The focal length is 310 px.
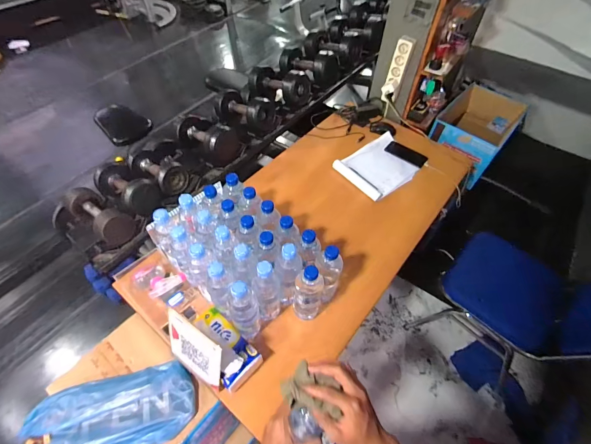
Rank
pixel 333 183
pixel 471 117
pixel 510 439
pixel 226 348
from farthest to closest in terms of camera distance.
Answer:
pixel 471 117, pixel 510 439, pixel 333 183, pixel 226 348

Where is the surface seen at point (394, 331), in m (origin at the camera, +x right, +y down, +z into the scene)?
(0.536, 0.591, 1.692)

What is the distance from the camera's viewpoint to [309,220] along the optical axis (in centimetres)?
105.8

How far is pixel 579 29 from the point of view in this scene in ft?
4.230

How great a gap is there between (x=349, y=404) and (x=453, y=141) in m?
1.371

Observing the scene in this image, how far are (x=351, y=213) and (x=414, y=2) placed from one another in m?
0.815

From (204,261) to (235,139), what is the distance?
54.9 cm

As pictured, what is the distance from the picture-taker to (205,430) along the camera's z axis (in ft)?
2.591

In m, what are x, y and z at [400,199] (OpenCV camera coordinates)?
(0.364, -0.077, 1.089)

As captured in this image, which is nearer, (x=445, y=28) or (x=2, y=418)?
(x=445, y=28)

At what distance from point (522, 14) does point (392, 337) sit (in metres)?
1.698

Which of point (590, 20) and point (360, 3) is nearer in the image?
point (590, 20)

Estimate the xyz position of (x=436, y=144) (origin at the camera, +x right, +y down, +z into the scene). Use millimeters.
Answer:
(648, -357, 1440)

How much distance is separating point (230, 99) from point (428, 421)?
1.688m

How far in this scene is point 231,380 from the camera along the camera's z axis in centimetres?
70.2

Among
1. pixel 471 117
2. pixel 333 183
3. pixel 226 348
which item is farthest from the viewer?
pixel 471 117

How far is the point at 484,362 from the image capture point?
156.8 centimetres

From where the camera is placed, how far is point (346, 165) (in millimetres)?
1241

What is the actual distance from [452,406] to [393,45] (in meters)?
1.641

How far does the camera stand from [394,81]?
1.325m

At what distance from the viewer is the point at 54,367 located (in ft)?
5.330

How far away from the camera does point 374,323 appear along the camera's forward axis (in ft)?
5.636

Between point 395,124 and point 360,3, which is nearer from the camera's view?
point 395,124
